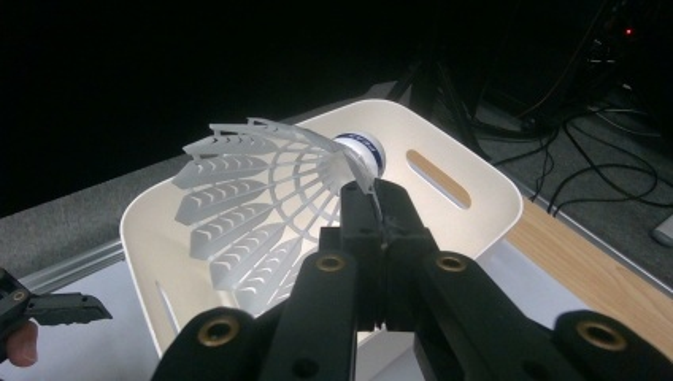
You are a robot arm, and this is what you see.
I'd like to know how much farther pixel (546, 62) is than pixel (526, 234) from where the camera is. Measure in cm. 81.1
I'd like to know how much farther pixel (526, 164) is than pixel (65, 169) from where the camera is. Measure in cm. 31.9
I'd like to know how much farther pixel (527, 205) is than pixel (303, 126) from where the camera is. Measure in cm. 15.2
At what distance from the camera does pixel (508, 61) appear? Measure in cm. 135.0
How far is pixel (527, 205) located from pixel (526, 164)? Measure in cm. 111.0
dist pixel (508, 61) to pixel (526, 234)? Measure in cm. 116.3
